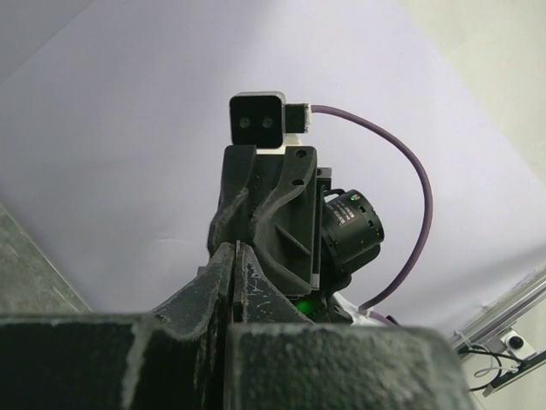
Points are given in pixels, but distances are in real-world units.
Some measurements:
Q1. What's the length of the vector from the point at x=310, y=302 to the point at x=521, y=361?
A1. 53.9 cm

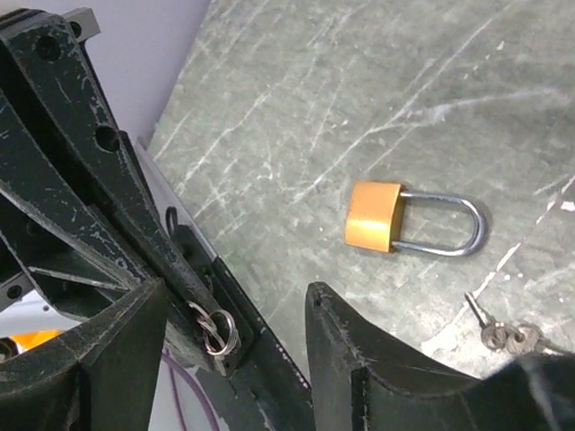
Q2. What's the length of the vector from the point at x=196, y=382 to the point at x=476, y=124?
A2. 41.6 cm

